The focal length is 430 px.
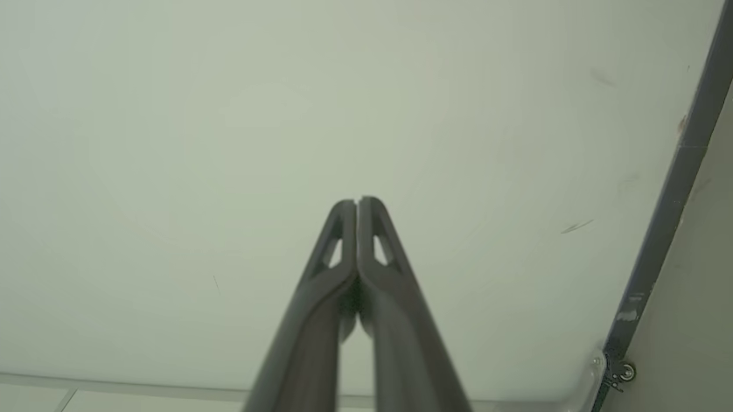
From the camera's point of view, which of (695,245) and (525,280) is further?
(525,280)

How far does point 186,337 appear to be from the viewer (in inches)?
37.10

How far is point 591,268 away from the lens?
2.844 feet

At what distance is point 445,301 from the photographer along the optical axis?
0.913 m

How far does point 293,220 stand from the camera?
0.810 m

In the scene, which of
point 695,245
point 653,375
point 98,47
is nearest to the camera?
point 98,47

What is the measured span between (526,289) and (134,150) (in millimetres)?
794

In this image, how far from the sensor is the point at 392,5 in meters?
0.638

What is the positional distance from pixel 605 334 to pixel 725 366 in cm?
26.9

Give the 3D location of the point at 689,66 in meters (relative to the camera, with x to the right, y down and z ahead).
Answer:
(0.484, -0.208, 0.683)

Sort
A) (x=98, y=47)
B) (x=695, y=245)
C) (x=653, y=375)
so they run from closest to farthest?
(x=98, y=47), (x=695, y=245), (x=653, y=375)

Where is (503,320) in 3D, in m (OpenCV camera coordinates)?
(0.294, 0.247, 0.938)

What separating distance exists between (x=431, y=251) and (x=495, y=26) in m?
0.405

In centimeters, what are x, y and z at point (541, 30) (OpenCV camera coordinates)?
(25.3, -25.4, 65.6)

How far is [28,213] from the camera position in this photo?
796mm

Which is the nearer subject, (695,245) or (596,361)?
(695,245)

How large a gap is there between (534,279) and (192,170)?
69.0 cm

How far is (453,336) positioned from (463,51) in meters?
0.601

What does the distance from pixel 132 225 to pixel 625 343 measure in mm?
1053

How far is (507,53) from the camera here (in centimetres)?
67.2

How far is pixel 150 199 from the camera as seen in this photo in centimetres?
77.9

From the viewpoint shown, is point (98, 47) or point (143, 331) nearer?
point (98, 47)

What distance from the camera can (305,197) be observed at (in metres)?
0.787
